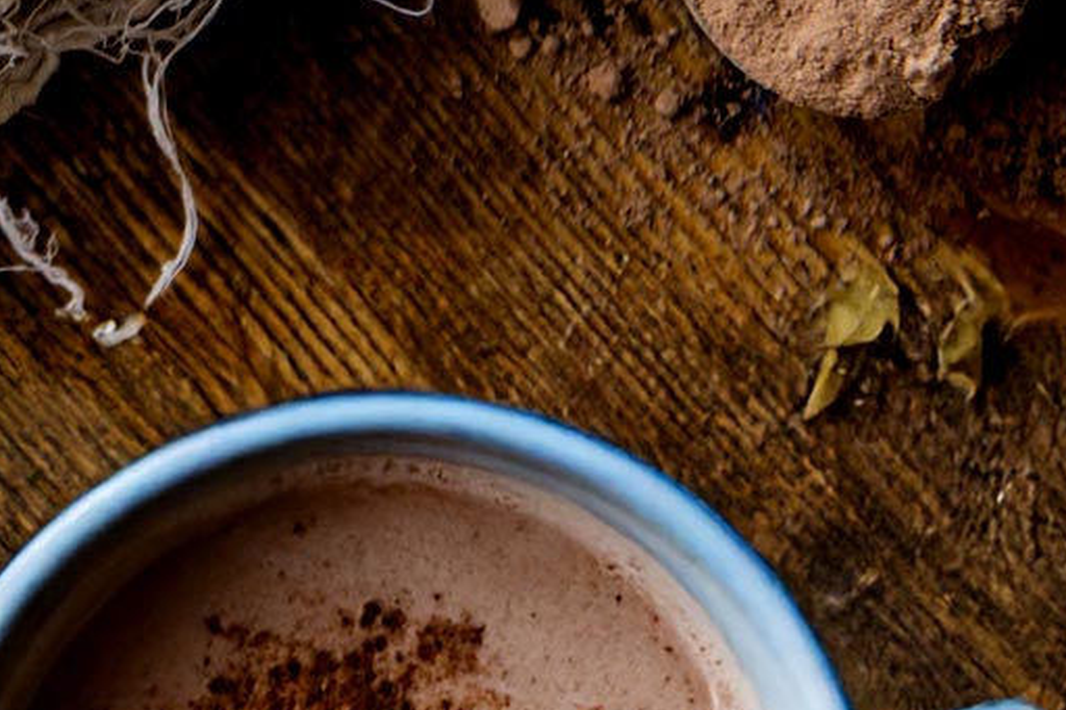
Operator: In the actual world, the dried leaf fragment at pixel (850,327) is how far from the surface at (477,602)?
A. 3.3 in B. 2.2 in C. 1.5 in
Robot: B
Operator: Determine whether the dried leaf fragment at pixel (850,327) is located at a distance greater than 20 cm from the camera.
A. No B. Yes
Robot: B
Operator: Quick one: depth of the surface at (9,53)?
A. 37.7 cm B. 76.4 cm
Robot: A
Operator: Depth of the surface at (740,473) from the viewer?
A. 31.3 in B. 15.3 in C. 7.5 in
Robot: B
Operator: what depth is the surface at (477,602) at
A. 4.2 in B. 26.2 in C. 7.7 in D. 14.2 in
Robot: D
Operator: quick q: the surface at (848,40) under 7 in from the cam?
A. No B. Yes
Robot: A
